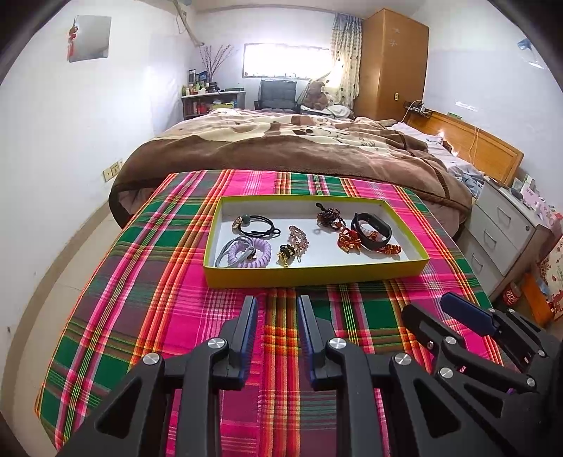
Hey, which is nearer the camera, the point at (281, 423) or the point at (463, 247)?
In this photo, of the point at (281, 423) and the point at (463, 247), the one closer to the camera is the point at (281, 423).
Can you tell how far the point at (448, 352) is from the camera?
The distance from the camera to the point at (448, 352) is 74 mm.
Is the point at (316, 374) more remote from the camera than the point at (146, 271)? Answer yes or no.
No
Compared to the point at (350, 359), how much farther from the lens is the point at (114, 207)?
The distance from the camera to the point at (114, 207) exceeds that to the point at (350, 359) by 700 mm.
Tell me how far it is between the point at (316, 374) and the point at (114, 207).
The point at (316, 374) and the point at (114, 207) are 1059 mm apart.
